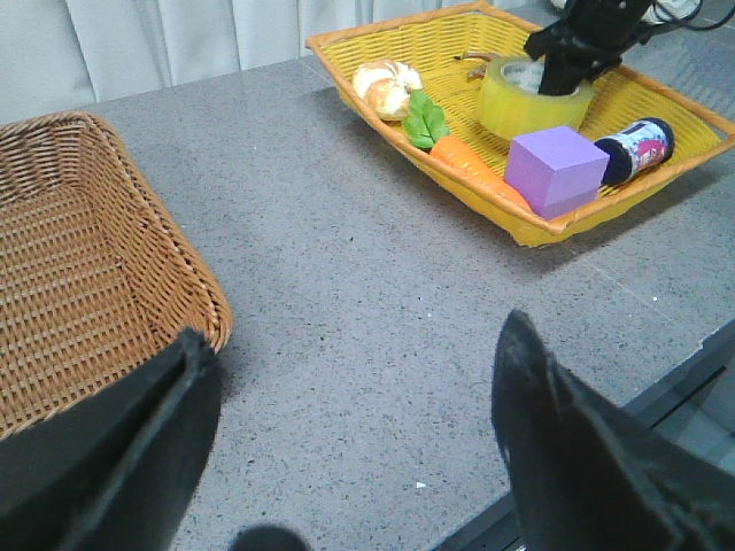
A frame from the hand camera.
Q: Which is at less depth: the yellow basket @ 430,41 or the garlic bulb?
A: garlic bulb
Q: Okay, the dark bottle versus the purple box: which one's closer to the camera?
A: purple box
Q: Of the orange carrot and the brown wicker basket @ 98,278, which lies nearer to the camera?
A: brown wicker basket
